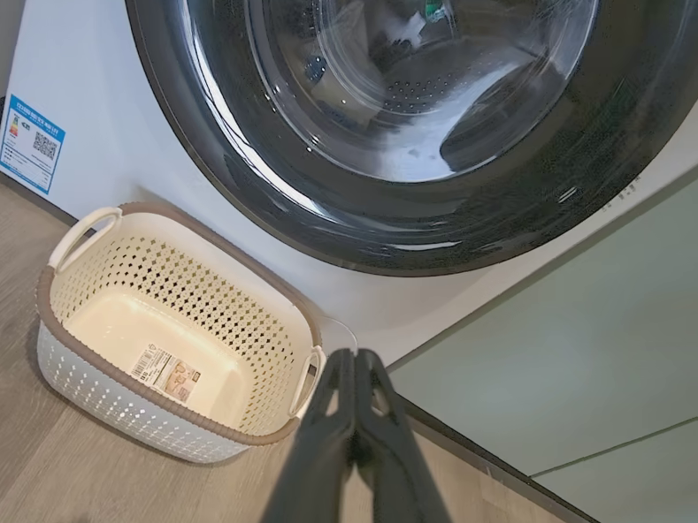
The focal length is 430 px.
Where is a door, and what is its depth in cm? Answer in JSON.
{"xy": [410, 229], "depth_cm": 47.1}
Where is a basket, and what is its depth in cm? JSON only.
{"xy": [145, 289], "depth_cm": 60.1}
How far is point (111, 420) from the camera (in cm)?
46.7
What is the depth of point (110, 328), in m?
0.559
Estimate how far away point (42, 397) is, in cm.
47.0
